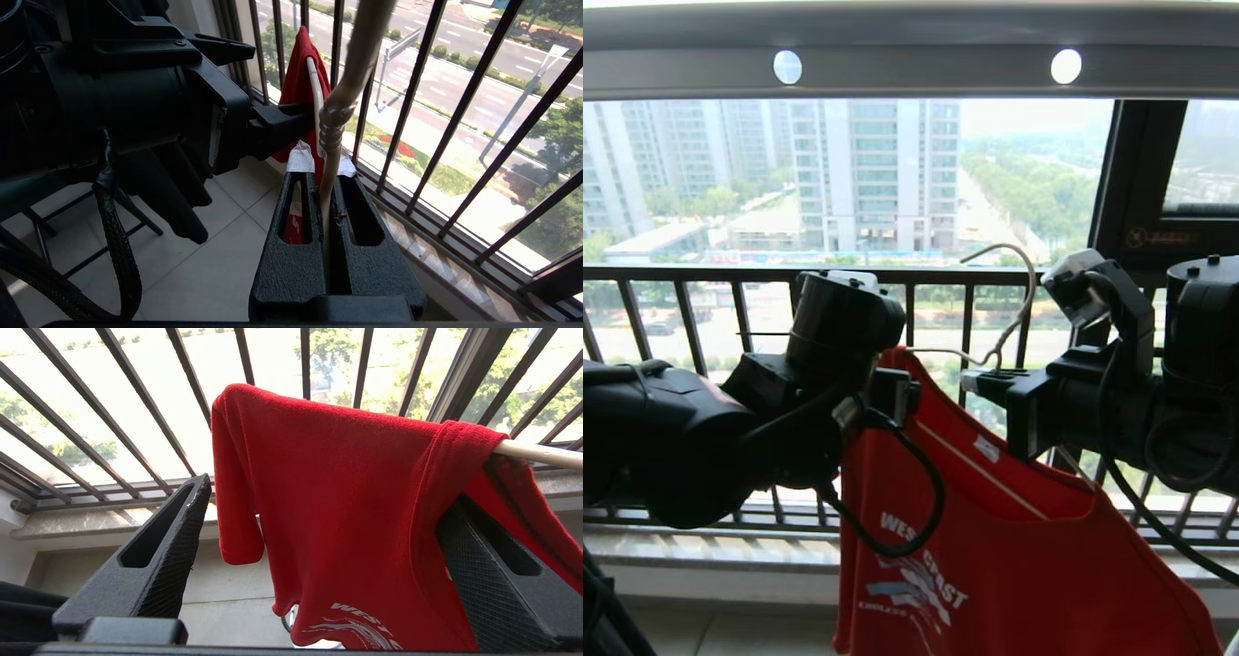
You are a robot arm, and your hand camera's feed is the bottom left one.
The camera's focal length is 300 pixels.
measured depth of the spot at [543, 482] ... 106.8 cm
